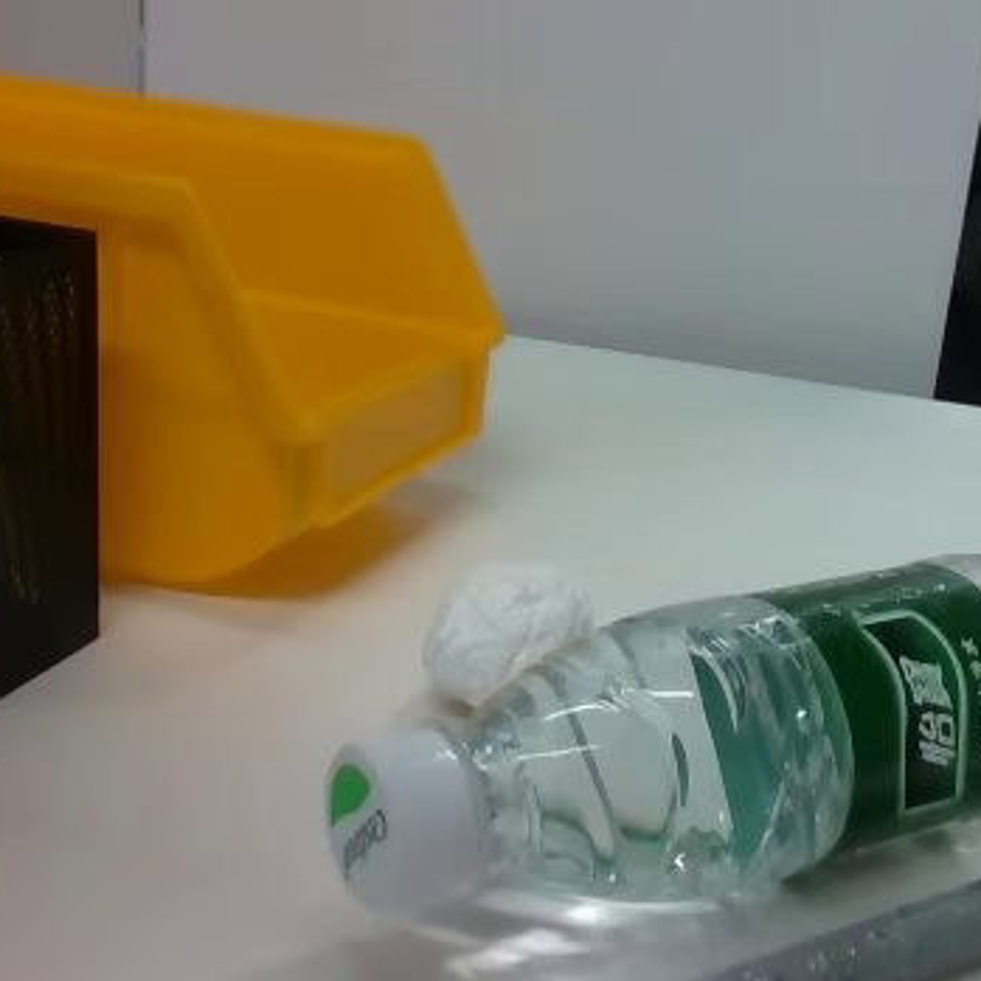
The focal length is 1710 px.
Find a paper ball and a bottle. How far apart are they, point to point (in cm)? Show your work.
Paper ball: pixel (501, 625), depth ≈ 41.9 cm
Bottle: pixel (760, 715), depth ≈ 33.5 cm
Difference across the image ≈ 5.5 cm
Depth difference = 41.9 - 33.5 = 8.4 cm
Straight-line distance = √(difference across the image² + depth difference²) = √(5.5² + 8.4²) = 10.0 cm
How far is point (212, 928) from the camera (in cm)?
33.7
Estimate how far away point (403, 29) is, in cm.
80.7
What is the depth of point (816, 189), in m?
0.800
